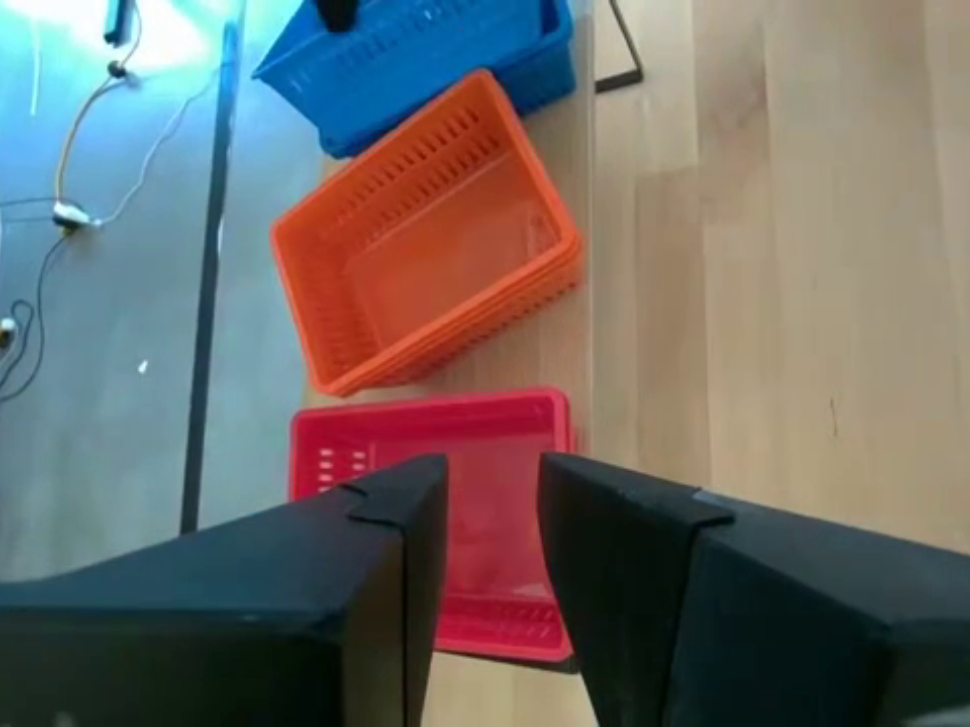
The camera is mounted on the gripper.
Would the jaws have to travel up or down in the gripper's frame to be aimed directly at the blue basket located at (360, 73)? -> up
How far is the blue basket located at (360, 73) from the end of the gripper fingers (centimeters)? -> 31.9 cm
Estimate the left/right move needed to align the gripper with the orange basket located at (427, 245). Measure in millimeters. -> left: 17 mm
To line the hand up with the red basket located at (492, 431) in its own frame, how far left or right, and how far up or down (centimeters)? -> right: 1.8 cm / down: 8.9 cm
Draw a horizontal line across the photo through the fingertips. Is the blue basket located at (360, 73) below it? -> no
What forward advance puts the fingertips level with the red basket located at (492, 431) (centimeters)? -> 21.0 cm
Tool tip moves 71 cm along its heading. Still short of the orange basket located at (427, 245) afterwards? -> no
